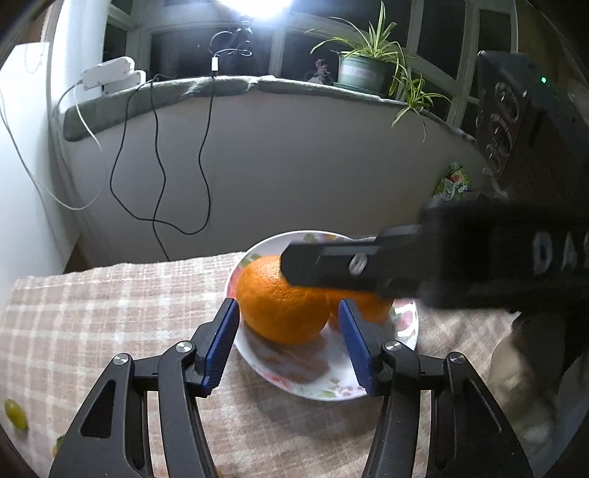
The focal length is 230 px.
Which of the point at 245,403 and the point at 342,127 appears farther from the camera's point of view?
the point at 342,127

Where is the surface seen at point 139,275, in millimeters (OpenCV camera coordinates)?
(-173, 35, 217)

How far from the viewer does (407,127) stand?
0.524m

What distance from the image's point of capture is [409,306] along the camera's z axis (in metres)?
0.194

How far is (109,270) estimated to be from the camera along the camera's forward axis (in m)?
0.209

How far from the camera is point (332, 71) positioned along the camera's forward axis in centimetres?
93.6

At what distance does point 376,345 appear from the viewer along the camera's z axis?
80 millimetres

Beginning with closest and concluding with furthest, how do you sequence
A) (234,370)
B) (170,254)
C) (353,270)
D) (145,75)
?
(353,270)
(234,370)
(145,75)
(170,254)

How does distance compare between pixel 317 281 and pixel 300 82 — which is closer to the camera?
pixel 317 281

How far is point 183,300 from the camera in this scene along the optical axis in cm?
20.5

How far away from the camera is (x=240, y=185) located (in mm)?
503

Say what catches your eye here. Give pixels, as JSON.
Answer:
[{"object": "grape", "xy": [14, 414]}]

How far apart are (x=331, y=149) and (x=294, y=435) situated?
0.549m

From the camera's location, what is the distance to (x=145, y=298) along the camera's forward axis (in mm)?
197

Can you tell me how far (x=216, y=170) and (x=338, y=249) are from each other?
1.487 feet

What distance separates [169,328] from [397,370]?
0.631 ft

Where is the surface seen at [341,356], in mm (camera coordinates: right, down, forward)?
(44, 98, 178)

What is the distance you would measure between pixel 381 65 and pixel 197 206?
0.594m
